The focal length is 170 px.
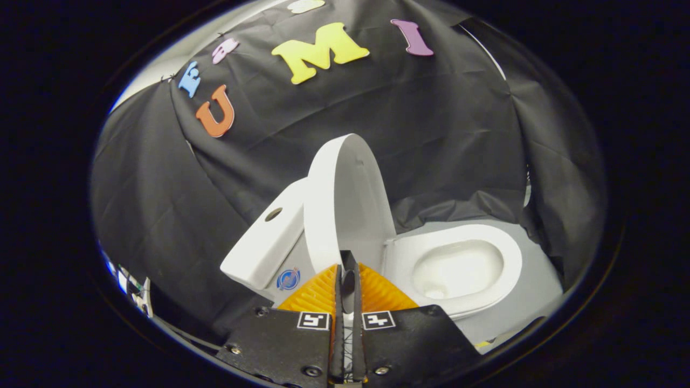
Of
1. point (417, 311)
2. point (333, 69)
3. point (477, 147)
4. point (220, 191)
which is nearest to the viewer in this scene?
point (417, 311)

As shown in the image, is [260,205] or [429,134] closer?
[429,134]

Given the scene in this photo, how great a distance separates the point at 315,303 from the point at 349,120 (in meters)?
0.851

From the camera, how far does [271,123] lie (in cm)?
75.6

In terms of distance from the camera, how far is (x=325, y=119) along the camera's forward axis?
76.7 cm

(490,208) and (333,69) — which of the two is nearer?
(333,69)

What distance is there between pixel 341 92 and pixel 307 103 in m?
0.175

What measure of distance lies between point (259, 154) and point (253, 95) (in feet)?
1.302

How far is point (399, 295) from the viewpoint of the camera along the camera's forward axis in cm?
9.1

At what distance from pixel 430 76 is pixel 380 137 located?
0.493m

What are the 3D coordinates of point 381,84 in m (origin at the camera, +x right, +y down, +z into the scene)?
(0.150, -0.615, 0.650)

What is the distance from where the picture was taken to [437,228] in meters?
1.067

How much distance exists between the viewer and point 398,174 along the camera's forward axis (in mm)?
957

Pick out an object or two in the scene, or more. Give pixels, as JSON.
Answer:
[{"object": "tank", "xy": [261, 244]}, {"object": "round blue sticker", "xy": [288, 279]}, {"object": "open bowl", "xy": [457, 270]}, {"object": "seat ring", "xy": [510, 258]}, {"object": "pale floor panel", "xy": [539, 279]}]

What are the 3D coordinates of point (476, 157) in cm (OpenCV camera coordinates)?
(72.8, -26.1, 77.9)

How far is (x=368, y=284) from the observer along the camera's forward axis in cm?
10.8

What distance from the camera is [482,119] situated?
0.638 metres

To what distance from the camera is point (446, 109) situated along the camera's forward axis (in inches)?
27.21
